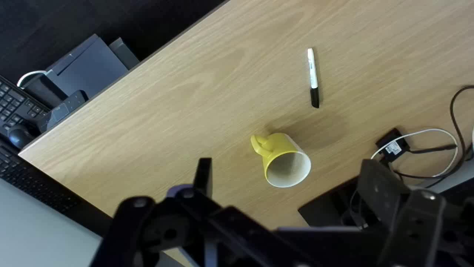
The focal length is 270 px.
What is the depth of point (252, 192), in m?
0.738
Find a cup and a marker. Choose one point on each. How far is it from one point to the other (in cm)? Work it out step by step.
Cup: at (287, 162), depth ≈ 63.0 cm
Marker: at (313, 91), depth ≈ 58.9 cm
Offset in the image plane ≈ 16.6 cm
Depth offset = 63.0 - 58.9 = 4.1 cm
Distance = √(offset in the image plane² + depth offset²) = √(16.6² + 4.1²) = 17.1 cm
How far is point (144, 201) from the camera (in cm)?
10.7
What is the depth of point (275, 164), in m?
0.635
